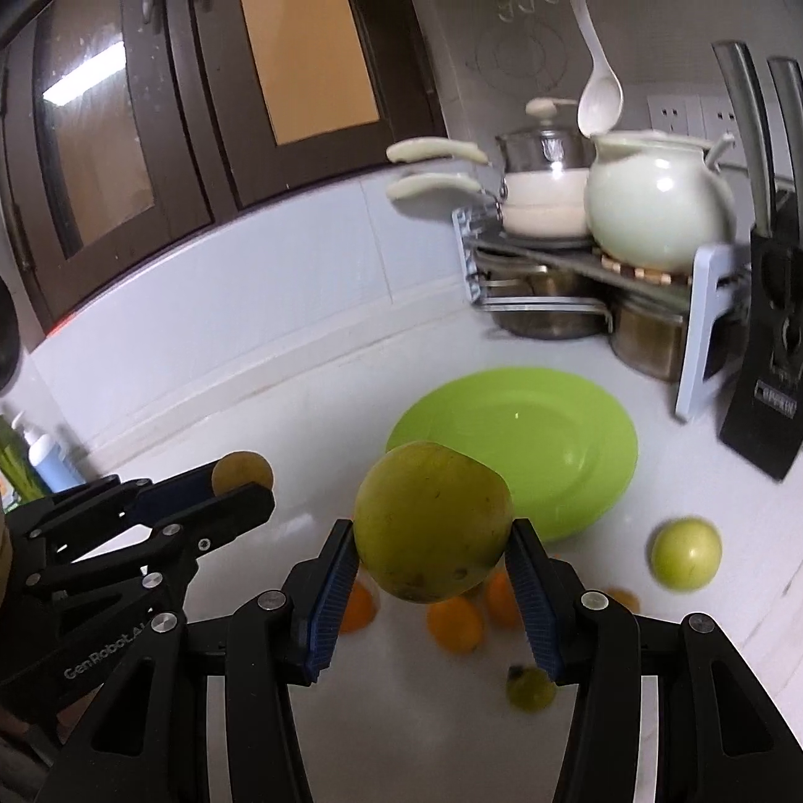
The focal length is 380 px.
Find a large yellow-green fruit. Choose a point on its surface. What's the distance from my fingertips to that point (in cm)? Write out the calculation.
Where the fingertips would meet: pixel (436, 529), depth ≈ 12.9 cm
Large yellow-green fruit: pixel (431, 511), depth ≈ 9.5 cm
Forward = object depth − fingertip depth = 9.5 − 12.9 = -3.4 cm
Right of the fingertips ≈ -0.1 cm
Down from the fingertips ≈ -1.4 cm
Total distance = √(forward² + right² + down²) = √((-3.4)² + (-0.1)² + (-1.4)²) = 3.7 cm
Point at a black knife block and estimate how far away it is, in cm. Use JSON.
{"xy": [760, 397], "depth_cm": 22.5}
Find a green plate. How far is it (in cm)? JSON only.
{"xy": [558, 436], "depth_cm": 32.8}
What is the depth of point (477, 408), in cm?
38.0
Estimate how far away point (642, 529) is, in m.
0.241
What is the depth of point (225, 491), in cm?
14.7
